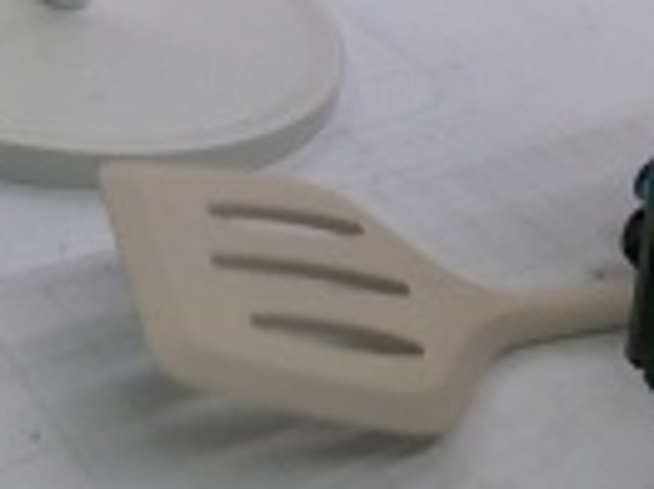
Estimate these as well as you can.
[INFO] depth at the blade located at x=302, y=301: 26.1 cm
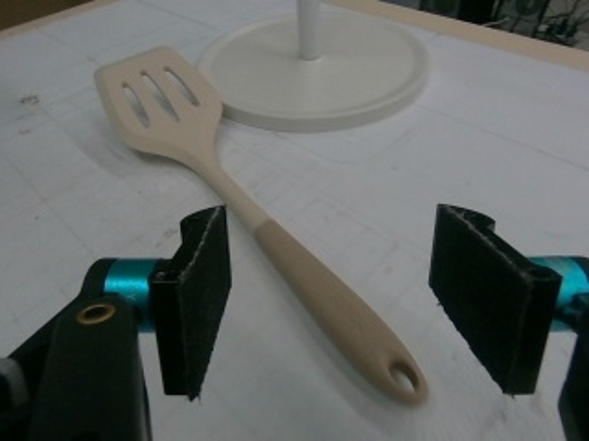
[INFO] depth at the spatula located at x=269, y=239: 21.7 cm
